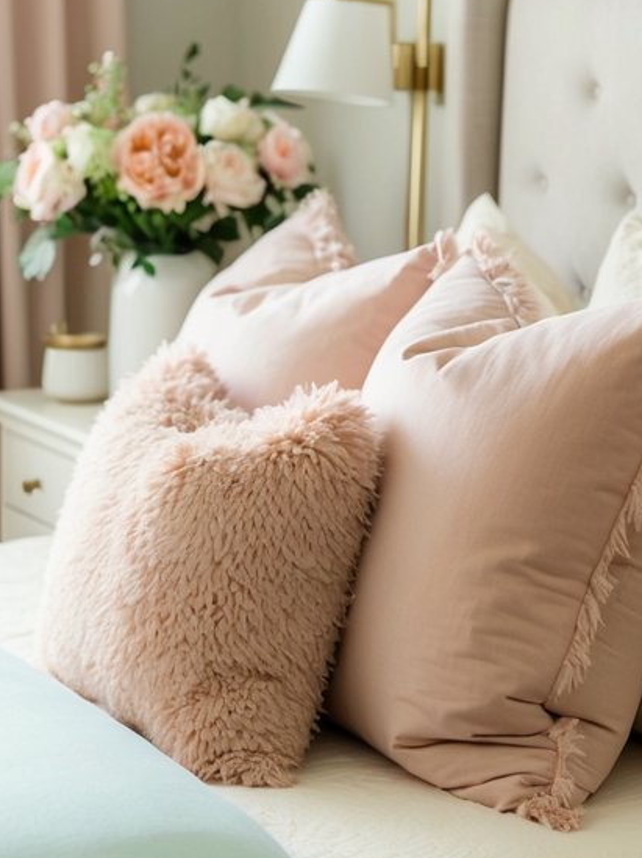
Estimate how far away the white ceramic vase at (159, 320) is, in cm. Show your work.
Edges: (198, 253), (110, 393)
Actual size: about 26.0 cm
Size in pixels = sqrt((198 - 110)^2 + (393 - 253)^2) = 165 px
Focal length: about 2050 px
Depth = focal length * actual size / size in pixels = 2050 * 26.0 / 165 = 323.0 cm
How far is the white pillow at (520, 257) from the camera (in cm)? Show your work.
Edges: (470, 204), (563, 314)
Actual size: about 17.3 cm
Size in pixels = sqrt((563 - 470)^2 + (314 - 204)^2) = 144 px
Depth = focal length * actual size / size in pixels = 2050 * 17.3 / 144 = 246.3 cm
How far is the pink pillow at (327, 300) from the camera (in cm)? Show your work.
Edges: (175, 346), (450, 241)
Actual size: about 31.9 cm
Size in pixels = sqrt((450 - 175)^2 + (346 - 241)^2) = 294 px
Depth = focal length * actual size / size in pixels = 2050 * 31.9 / 294 = 222.4 cm
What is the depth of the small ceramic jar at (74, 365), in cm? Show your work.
Edges: (74, 331), (74, 404)
Actual size: about 11.9 cm
Size in pixels = 404 - 331 = 73 px
Depth = focal length * actual size / size in pixels = 2050 * 11.9 / 73 = 334.2 cm
